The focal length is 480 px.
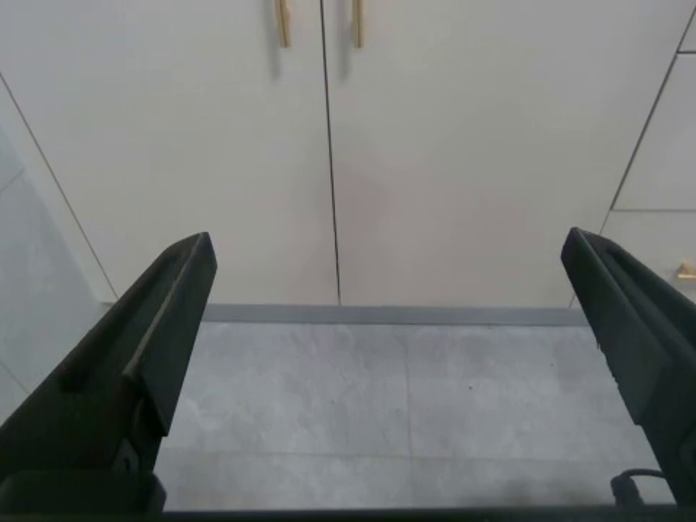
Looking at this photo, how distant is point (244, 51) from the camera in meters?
0.551

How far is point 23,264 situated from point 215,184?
29.3 cm

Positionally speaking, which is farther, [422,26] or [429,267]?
[429,267]

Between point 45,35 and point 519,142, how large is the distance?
585 millimetres

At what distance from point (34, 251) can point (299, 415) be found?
0.486m

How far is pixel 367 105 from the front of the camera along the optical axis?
23.32 inches

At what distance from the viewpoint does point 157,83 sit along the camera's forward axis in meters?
0.579

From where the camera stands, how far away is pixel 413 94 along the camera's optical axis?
582mm

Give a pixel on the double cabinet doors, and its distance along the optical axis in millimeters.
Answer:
[322, 145], 633 millimeters

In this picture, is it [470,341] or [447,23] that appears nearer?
[447,23]

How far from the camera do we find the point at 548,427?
31.14 inches

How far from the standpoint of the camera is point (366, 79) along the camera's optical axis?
0.569 metres

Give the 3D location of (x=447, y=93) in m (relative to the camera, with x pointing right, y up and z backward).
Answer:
(0.121, 0.205, -0.579)

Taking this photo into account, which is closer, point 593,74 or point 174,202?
point 593,74

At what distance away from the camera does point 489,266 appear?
2.557 feet

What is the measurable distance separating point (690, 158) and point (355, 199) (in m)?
0.462

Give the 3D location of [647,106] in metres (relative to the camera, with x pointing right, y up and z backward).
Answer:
(0.373, 0.193, -0.582)

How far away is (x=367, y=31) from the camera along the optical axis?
53.2 cm
